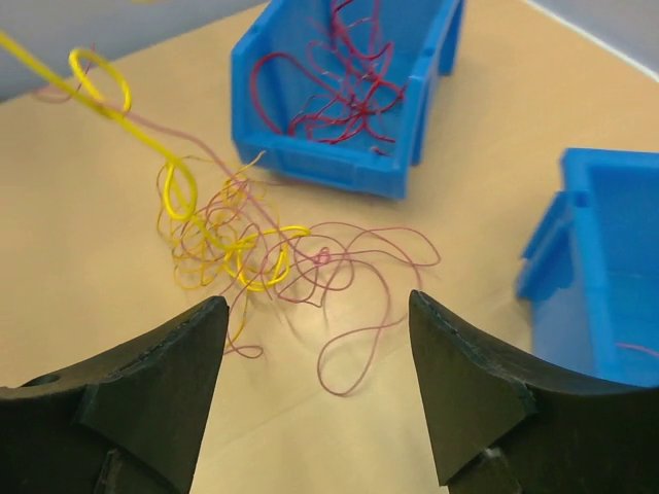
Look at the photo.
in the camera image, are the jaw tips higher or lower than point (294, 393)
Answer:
higher
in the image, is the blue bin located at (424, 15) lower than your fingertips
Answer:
no
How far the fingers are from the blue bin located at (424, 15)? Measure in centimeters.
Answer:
39.1
